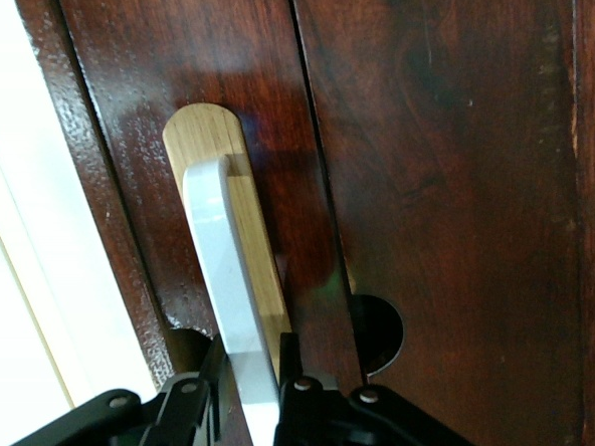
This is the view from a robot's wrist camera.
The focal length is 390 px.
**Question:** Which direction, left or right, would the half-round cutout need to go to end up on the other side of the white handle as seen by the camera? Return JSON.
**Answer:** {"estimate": "left"}

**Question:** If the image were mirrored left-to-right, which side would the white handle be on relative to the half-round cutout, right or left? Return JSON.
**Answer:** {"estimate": "right"}

